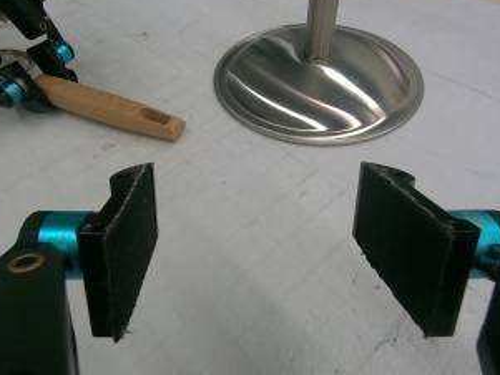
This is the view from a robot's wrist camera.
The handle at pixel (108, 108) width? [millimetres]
20 millimetres
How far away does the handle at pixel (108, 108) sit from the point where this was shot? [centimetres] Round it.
24 centimetres
